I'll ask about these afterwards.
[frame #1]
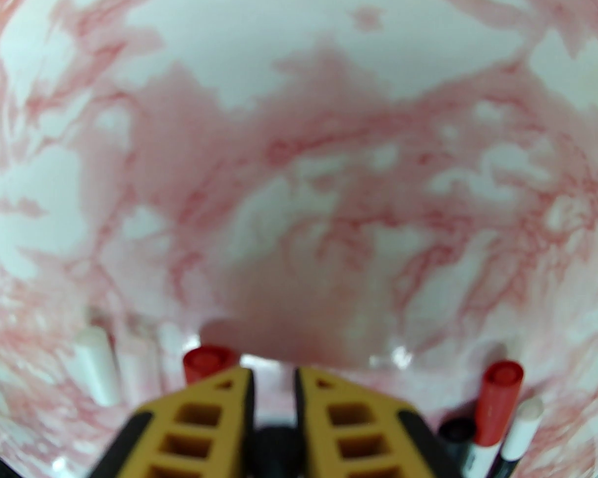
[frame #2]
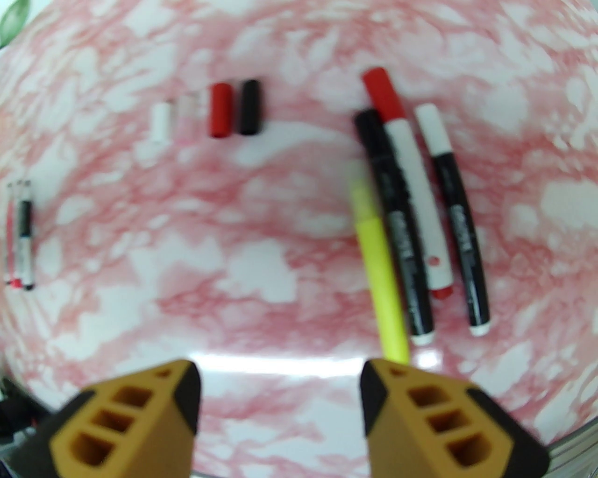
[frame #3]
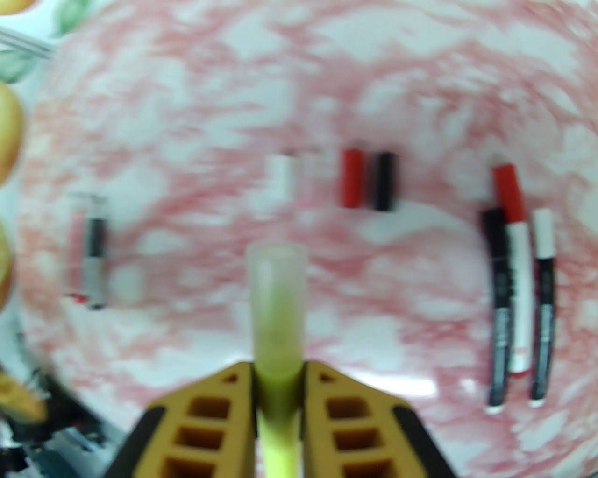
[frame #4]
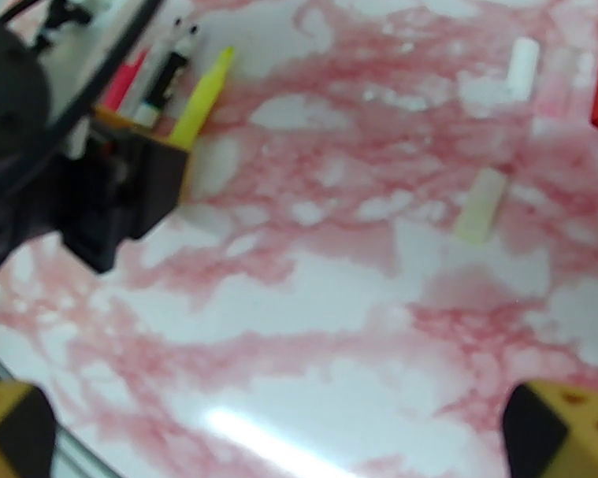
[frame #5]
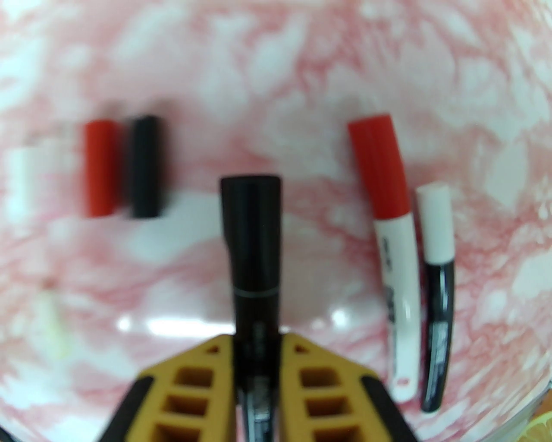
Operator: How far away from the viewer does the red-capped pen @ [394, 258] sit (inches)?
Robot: 3.9 inches.
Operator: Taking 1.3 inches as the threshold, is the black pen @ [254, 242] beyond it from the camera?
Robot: Yes.
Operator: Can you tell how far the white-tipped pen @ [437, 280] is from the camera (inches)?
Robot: 4.0 inches.
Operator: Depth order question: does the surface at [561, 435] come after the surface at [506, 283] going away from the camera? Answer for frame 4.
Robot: No.
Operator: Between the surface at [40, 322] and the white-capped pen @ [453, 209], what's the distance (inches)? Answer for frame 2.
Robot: 16.8 inches.
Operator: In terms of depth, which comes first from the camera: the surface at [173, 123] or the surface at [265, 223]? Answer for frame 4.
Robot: The surface at [265, 223].
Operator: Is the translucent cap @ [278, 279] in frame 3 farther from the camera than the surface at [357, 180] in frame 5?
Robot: No.
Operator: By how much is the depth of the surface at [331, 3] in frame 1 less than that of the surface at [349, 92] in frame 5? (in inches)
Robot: 1.1 inches.
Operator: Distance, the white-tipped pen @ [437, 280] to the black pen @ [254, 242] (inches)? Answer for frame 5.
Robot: 3.3 inches.
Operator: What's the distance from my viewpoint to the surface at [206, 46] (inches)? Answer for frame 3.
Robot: 10.5 inches.
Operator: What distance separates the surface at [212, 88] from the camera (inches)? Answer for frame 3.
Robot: 10.2 inches.
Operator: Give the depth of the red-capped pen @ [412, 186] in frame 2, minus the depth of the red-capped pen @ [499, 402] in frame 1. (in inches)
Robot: 2.9 inches.
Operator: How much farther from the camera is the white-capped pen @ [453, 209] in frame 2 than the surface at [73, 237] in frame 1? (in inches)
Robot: 2.2 inches.
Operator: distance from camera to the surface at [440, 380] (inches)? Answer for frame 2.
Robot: 2.6 inches.
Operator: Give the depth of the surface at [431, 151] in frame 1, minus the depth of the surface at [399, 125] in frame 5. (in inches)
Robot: -0.8 inches.
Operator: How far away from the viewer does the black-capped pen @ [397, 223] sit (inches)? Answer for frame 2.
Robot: 6.5 inches.
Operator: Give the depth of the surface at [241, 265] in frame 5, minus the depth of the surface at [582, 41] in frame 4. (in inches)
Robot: -6.6 inches.
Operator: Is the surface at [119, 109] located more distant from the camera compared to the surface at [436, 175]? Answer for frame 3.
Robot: Yes.
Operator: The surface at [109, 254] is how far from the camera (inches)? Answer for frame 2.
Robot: 9.3 inches.
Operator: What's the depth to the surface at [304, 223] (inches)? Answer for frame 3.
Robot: 8.6 inches.
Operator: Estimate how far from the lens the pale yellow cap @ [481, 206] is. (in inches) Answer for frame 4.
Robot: 9.8 inches.
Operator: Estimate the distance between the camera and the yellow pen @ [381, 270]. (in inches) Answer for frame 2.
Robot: 6.6 inches.
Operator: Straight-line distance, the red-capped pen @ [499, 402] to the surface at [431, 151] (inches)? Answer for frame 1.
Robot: 3.6 inches.
